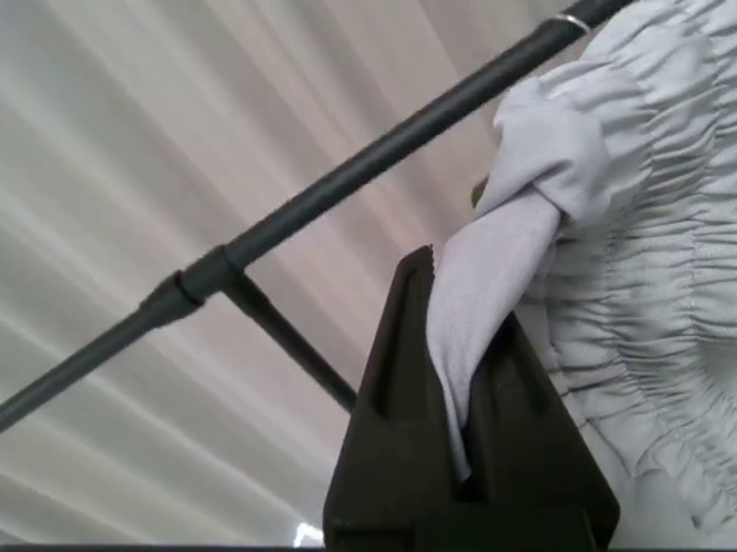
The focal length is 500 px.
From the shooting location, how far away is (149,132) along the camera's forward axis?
3.186ft

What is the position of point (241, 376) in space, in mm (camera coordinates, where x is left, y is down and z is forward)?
(329, 267, 1326)

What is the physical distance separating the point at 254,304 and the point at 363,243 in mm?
745

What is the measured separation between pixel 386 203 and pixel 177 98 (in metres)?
0.465

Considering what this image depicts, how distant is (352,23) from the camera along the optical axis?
0.924 meters

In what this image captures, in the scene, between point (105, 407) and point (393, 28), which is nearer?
point (393, 28)

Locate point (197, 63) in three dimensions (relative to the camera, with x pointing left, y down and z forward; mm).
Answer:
(310, -388, 922)

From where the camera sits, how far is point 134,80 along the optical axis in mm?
921

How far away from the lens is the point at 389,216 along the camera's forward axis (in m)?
1.139

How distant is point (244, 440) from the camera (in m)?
1.427

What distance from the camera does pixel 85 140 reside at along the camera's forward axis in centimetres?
95.5

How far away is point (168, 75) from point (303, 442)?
1059 mm

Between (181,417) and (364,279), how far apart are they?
616mm

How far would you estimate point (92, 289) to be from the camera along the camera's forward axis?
111.4cm

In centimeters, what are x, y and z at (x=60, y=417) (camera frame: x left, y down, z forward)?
(74.2, 34.5, 123.2)

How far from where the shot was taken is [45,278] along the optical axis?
3.535 feet

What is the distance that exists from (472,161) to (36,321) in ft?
3.355

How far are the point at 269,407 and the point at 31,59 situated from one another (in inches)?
37.88

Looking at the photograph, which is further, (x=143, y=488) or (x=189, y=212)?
(x=143, y=488)

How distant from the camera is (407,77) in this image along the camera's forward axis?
3.226ft

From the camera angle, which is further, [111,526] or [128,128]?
[111,526]
